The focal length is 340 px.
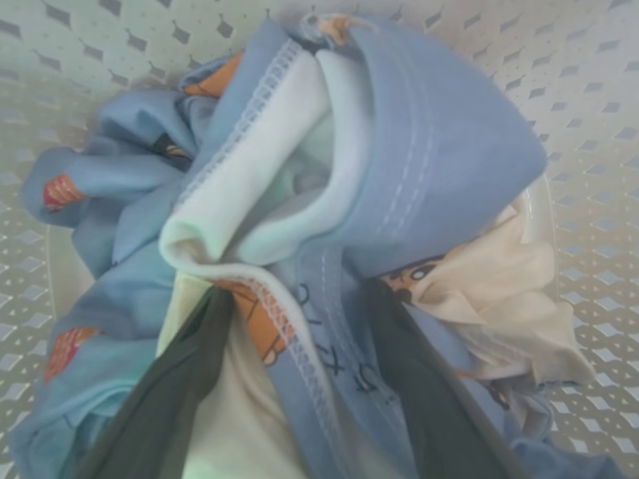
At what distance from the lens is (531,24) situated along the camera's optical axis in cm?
12.5

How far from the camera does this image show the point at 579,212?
195 mm

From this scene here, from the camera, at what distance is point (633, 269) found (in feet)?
0.66

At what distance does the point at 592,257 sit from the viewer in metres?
0.20

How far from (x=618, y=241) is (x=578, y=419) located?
110 mm

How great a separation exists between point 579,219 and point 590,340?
79mm

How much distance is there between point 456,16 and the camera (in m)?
0.13

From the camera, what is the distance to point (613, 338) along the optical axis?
8.22 inches

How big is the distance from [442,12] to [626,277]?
0.619 feet

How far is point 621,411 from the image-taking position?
20.4 centimetres

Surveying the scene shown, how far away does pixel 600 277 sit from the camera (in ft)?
0.67

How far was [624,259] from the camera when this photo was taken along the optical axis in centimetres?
19.9

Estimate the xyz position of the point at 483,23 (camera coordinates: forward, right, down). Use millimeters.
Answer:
(130, 61, -81)

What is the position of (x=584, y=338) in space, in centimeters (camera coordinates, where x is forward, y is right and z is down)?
(21.0, 16.5, 6.2)

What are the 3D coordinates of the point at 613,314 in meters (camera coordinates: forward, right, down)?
(0.207, 0.181, 0.046)
